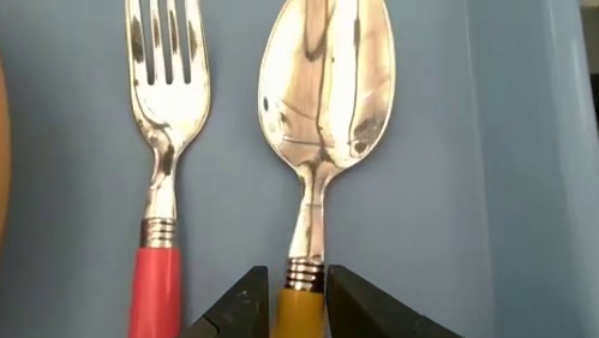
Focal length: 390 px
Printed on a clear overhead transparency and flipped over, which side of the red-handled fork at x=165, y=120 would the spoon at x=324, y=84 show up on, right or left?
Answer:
left
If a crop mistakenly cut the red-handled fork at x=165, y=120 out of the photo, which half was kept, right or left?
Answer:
right
